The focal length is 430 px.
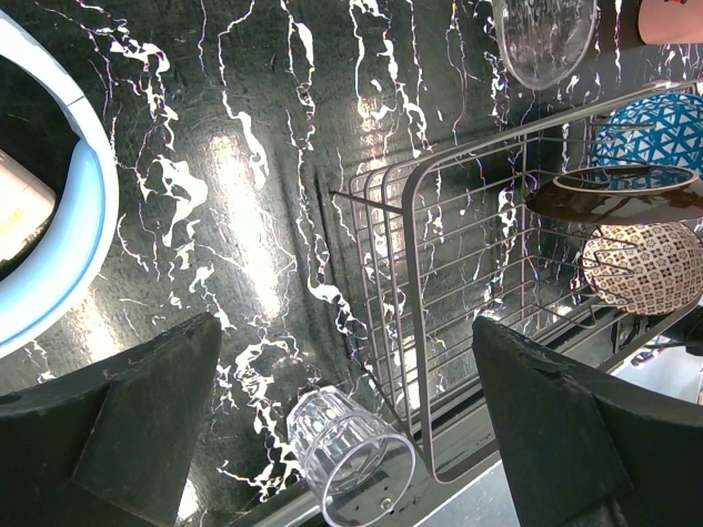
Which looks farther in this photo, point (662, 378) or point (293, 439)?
point (662, 378)

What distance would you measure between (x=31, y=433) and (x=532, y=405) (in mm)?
97

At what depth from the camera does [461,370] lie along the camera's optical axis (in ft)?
1.592

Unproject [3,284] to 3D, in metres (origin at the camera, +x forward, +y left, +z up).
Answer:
(0.222, 0.180, -0.011)

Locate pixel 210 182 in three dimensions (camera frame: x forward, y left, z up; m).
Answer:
(0.292, 0.095, 0.055)

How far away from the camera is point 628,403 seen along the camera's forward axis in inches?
2.90

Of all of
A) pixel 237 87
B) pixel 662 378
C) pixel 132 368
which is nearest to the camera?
pixel 132 368

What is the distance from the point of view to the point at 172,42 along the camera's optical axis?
258 mm

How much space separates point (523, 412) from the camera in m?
0.106

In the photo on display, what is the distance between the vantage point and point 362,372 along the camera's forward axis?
1.342 ft

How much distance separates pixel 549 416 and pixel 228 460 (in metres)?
0.331

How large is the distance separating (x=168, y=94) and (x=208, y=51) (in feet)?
0.122

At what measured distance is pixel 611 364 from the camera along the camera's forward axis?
42.5cm

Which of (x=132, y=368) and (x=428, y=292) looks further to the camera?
(x=428, y=292)

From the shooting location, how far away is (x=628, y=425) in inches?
2.62

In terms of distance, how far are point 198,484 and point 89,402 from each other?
328mm

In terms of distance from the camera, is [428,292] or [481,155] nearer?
[481,155]

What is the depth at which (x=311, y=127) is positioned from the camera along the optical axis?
12.52 inches

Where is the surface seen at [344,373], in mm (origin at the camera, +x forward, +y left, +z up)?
(399, 6, -101)

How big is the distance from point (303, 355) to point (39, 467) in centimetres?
31.1

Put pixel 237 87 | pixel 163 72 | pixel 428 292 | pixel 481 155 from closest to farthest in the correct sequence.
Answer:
pixel 163 72, pixel 237 87, pixel 481 155, pixel 428 292

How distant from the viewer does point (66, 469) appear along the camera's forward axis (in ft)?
0.224

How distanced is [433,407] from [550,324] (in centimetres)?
19.8
